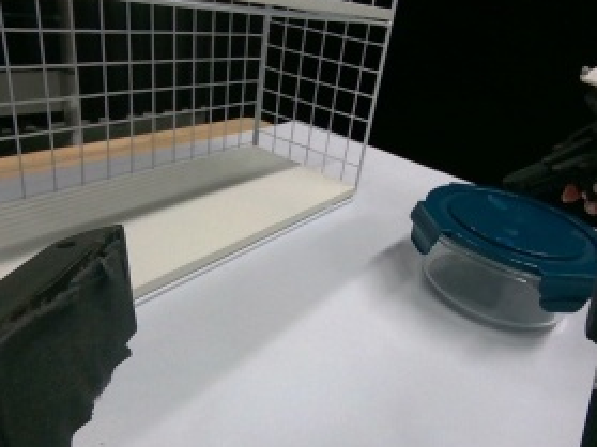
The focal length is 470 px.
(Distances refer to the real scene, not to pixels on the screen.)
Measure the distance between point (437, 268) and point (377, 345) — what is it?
0.346 ft

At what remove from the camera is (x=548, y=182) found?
422 mm

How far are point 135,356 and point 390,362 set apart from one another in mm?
159

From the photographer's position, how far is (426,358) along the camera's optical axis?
12.18 inches

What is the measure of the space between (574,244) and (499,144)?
501mm

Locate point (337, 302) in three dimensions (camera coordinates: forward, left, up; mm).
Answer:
(352, -30, -60)

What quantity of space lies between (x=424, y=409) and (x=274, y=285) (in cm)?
14.3

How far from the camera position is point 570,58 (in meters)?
0.72

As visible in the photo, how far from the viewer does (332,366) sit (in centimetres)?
29.0

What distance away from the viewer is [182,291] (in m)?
0.34

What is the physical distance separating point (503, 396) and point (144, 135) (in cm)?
47.9

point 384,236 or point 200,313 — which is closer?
point 200,313

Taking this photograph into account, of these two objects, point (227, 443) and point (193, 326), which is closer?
point (227, 443)

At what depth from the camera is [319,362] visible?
0.29 m

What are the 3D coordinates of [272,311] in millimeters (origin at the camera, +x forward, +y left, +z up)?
(331, 18, -62)

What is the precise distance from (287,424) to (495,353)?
6.52 inches

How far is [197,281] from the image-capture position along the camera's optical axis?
0.35m

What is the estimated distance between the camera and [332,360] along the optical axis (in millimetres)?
295

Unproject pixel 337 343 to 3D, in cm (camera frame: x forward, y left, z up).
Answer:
(31.1, -2.6, -8.1)

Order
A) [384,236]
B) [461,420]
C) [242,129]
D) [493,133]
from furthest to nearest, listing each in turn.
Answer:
[493,133] → [242,129] → [384,236] → [461,420]

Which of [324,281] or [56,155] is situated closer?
[324,281]

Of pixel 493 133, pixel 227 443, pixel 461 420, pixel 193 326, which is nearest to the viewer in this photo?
pixel 227 443

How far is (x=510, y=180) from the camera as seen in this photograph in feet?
1.42
